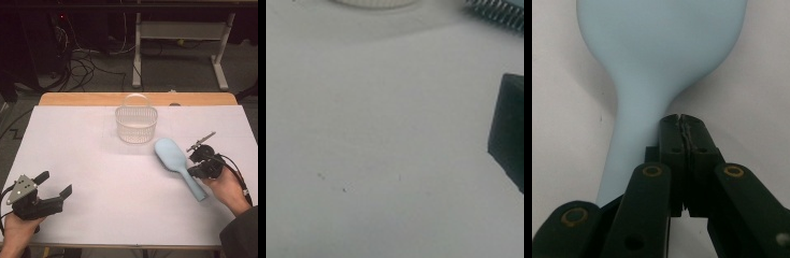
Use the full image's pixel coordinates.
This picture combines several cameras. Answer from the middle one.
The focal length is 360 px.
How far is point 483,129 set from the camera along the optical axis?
0.246 m

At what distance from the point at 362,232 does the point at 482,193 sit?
7.3 cm

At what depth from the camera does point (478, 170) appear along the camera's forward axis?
0.216 m

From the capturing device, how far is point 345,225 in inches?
6.48

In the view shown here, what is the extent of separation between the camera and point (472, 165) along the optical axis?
21.8cm

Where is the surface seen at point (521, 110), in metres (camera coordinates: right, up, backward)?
(0.029, 0.004, -0.092)

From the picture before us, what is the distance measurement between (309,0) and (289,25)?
54 mm

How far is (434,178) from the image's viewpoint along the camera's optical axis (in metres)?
0.202

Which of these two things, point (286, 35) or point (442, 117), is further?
point (286, 35)

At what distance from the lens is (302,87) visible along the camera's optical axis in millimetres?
229

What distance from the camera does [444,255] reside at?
16.9 cm

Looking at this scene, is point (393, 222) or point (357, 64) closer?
point (393, 222)

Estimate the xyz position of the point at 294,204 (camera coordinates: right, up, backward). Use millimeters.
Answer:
(-47, -36, -164)

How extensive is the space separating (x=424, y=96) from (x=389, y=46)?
2.51 inches

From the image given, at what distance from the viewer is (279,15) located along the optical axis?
293mm

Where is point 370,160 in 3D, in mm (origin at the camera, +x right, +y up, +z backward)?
(-14, -17, -199)

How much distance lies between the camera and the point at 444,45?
12.61 inches

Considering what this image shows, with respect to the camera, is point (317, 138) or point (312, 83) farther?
point (312, 83)

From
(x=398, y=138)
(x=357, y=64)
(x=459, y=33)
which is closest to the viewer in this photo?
(x=398, y=138)

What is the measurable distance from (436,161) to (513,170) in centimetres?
11.6

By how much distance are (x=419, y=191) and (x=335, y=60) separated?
0.403 ft

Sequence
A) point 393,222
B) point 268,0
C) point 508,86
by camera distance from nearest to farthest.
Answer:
point 508,86 < point 393,222 < point 268,0

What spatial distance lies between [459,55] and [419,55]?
0.120 feet
